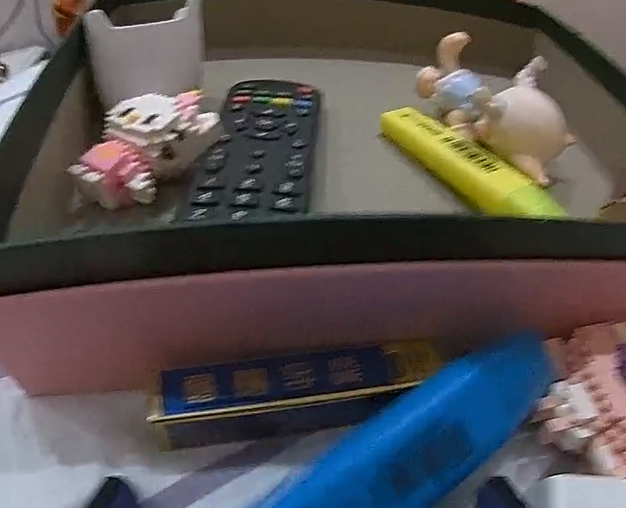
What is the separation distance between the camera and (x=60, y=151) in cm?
16.4

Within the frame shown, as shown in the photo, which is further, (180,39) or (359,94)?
(359,94)

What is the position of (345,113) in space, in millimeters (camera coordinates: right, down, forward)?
(16, -72, 239)

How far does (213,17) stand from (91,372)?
23.2 centimetres

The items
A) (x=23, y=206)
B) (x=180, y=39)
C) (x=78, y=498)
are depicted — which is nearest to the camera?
(x=78, y=498)

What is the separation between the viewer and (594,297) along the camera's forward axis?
5.18 inches

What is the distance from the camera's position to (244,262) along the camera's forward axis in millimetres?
103

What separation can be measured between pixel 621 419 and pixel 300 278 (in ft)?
0.33

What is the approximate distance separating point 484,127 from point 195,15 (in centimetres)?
13.9

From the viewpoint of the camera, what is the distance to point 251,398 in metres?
0.11

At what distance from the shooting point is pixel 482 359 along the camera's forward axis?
115 mm

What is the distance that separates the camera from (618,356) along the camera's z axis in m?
0.13

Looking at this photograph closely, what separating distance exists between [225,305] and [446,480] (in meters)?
0.07

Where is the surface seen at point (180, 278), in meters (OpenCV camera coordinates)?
(-0.029, 0.005, 0.102)

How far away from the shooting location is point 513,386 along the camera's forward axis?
113 millimetres

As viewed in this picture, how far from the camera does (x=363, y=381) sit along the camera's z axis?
12.1 centimetres

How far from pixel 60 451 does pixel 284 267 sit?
8.0cm

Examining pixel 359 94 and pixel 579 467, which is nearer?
pixel 579 467

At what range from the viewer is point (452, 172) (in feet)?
0.64

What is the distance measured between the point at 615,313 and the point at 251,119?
0.16 m

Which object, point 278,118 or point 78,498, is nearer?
point 78,498

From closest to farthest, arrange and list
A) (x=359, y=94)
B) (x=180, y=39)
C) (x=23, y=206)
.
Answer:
1. (x=23, y=206)
2. (x=180, y=39)
3. (x=359, y=94)

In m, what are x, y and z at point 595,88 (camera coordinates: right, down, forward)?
(0.166, -0.107, 0.245)
